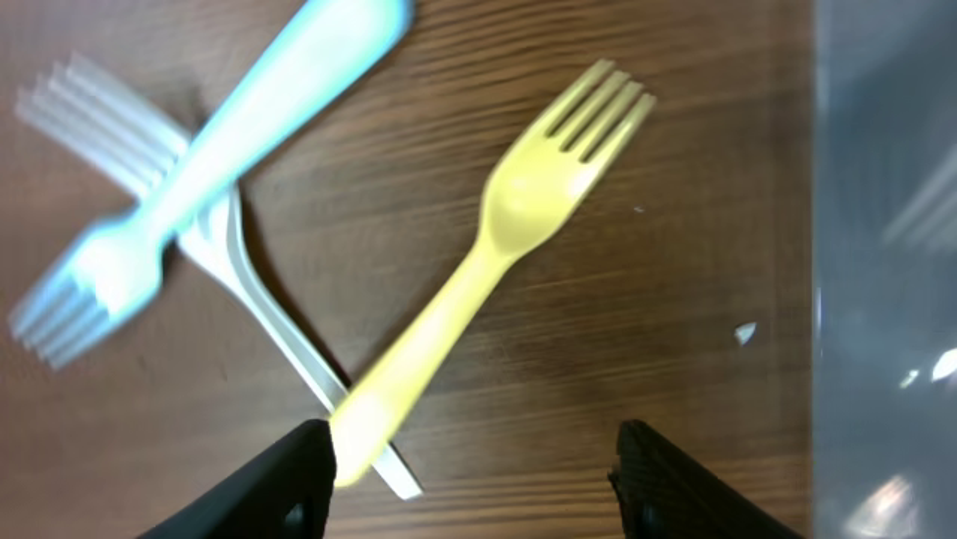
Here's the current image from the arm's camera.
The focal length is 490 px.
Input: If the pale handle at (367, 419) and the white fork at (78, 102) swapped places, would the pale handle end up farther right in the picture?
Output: no
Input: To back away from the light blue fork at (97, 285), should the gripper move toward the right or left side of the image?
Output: right
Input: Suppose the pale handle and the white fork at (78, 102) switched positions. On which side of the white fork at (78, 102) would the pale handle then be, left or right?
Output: left
